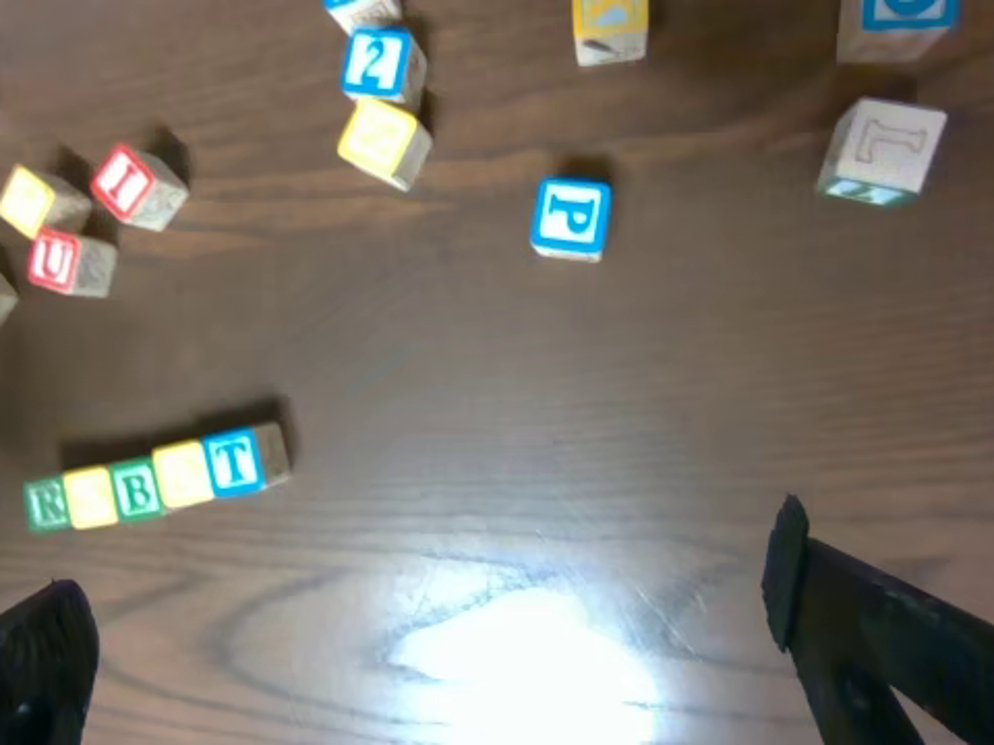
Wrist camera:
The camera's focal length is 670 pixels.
Is it false or true that the yellow block at pixel (85, 483) lies on the side of the yellow cube at pixel (386, 143) opposite the left?
Answer: False
Suppose a detector swapped the horizontal pixel positions of the blue-framed cube at pixel (574, 203) and the yellow block at pixel (85, 483), with x growing rightward. Would the x-value it gives the blue-framed cube at pixel (574, 203) be too large or too small?
Answer: Too small
Reading the image from right to left, which do you come to first, the yellow cube at pixel (386, 143) or the blue-framed cube at pixel (574, 203)?
Answer: The blue-framed cube
